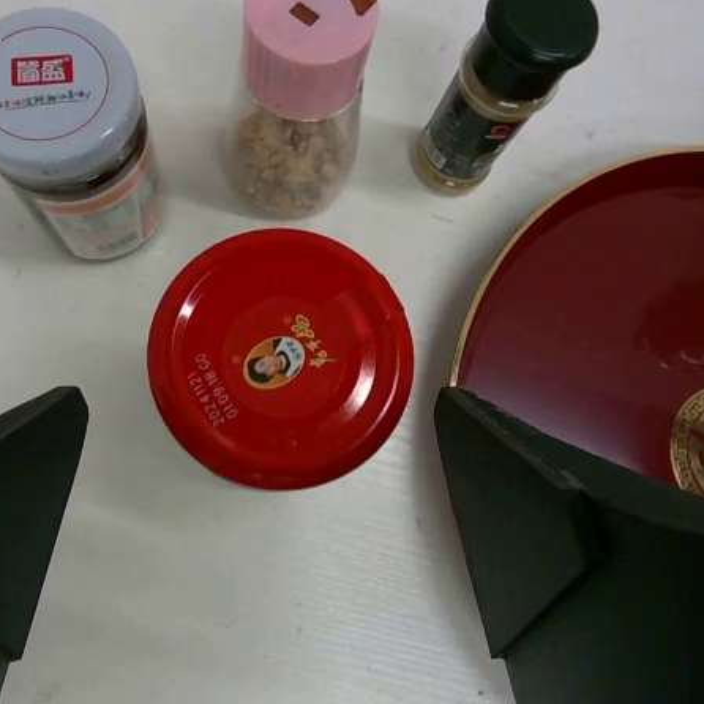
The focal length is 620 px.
The lateral offset of the round black cap @ x=539, y=32 from the gripper fingertips is four inches right.
Distance from the fingertips to the pink-capped jar @ x=311, y=10: six inches.
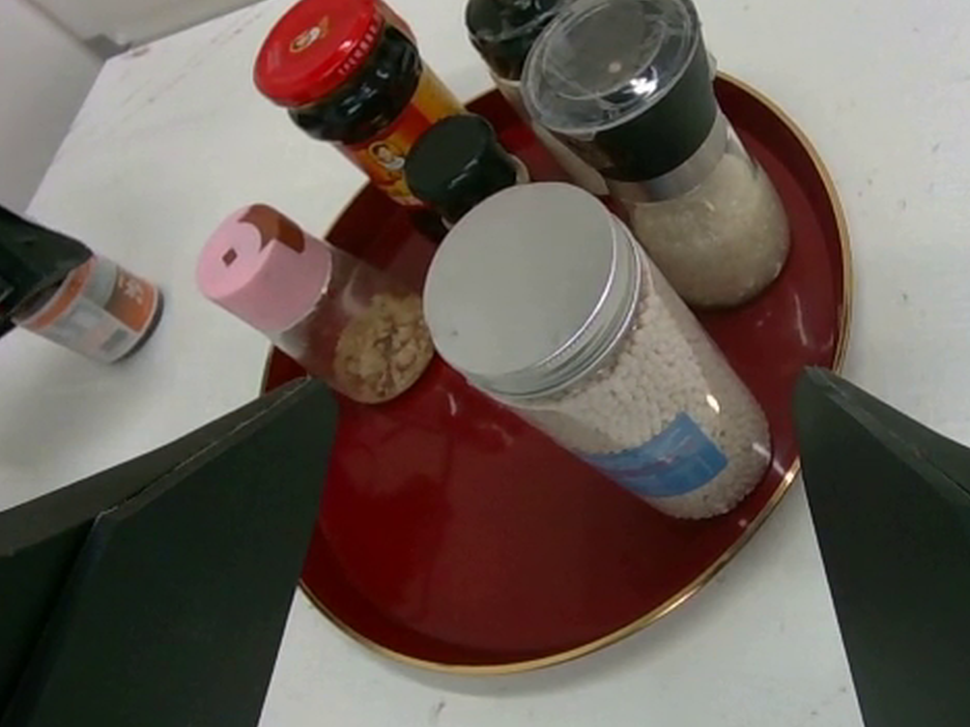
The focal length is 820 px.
The lateral offset of the pink-capped jar @ x=338, y=315 from the gripper fingertips is four inches left.
Distance from the fingertips to the round dark-red tray @ x=471, y=549: nine inches.
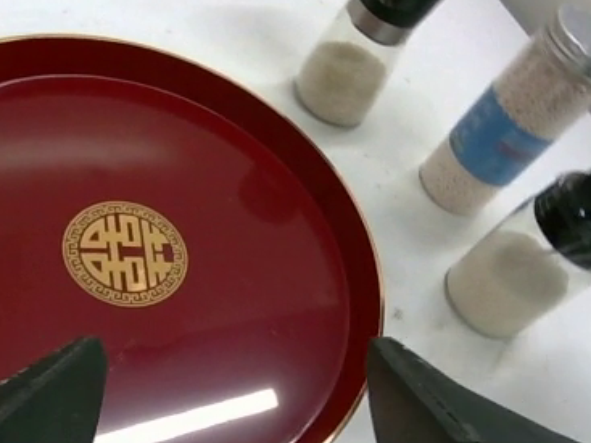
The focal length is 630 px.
The lateral offset of the silver-capped jar @ x=574, y=60 from the gripper fingertips is eight inches right.
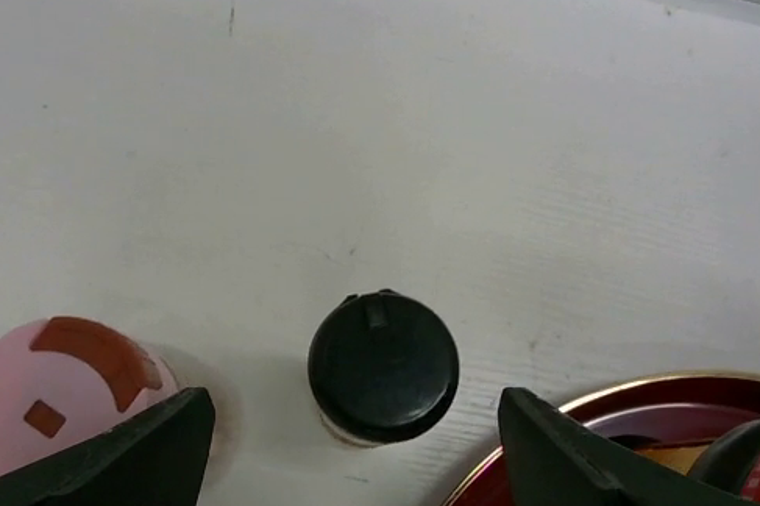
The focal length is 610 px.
The lateral offset of the pink-capped jar @ x=60, y=380 from the gripper fingertips is three inches left.
